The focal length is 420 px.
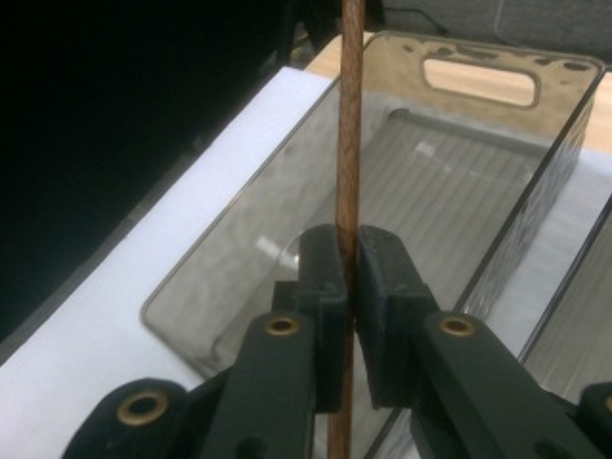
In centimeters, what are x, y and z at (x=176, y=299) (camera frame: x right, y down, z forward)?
(-8.1, 4.4, 26.0)

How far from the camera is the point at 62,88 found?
31.04 inches

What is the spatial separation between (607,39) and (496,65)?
124.3cm

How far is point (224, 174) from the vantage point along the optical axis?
39.8 cm

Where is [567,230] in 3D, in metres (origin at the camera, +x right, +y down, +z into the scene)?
(0.164, 0.001, 0.259)

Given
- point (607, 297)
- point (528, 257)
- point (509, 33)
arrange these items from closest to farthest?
point (607, 297) → point (528, 257) → point (509, 33)

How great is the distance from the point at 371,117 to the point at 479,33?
1346 mm

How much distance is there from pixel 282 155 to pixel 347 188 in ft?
0.615

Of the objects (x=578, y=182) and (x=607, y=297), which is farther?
(x=578, y=182)

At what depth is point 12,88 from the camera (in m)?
0.726

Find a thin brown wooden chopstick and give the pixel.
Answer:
(347, 115)

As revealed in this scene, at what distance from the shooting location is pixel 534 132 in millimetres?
294

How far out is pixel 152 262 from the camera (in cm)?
37.0

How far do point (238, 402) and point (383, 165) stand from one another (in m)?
0.299

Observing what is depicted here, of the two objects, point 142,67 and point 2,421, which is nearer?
point 2,421

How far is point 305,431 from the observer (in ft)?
0.160

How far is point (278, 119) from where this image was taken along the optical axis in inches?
16.28

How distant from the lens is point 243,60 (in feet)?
3.716
